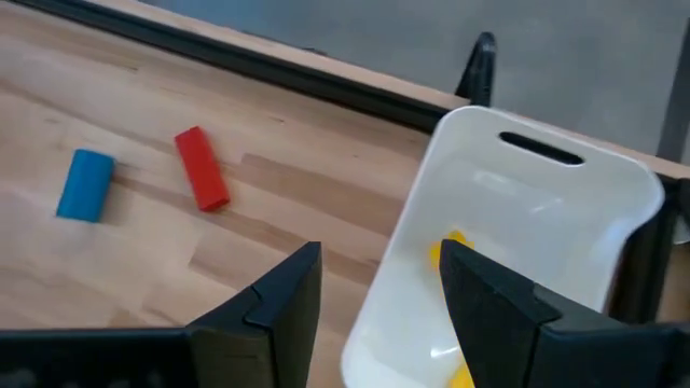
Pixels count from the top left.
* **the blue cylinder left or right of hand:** left
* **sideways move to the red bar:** left 151 millimetres
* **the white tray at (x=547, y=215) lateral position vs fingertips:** right 153 millimetres
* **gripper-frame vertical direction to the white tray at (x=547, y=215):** down
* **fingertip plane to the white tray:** 170 millimetres
